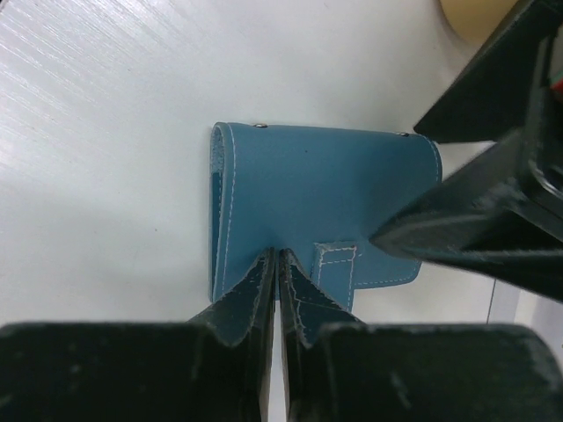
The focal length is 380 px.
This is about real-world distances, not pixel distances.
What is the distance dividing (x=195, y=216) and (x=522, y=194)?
4.25 inches

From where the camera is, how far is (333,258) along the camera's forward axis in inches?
6.32

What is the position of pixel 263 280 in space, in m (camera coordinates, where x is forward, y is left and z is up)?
(0.106, 0.005, -0.019)

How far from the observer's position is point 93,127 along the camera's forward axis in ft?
0.398

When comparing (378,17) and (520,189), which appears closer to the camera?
(520,189)

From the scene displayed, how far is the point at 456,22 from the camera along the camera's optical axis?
0.187m

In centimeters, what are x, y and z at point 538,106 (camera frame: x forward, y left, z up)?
(8.7, -5.9, 2.4)

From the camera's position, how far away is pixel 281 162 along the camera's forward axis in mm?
138

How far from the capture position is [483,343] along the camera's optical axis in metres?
0.032

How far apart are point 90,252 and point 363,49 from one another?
0.140 meters

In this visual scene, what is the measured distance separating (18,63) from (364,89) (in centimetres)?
13.3

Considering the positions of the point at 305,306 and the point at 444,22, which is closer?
the point at 305,306

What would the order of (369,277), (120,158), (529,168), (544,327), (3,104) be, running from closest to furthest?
(529,168)
(3,104)
(120,158)
(369,277)
(544,327)

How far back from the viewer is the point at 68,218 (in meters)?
0.124

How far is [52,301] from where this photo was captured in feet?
0.418

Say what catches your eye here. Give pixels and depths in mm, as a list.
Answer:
- teal card holder [322,185]: 149 mm

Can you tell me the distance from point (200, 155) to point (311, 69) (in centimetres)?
6.0

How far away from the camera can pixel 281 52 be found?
149 millimetres
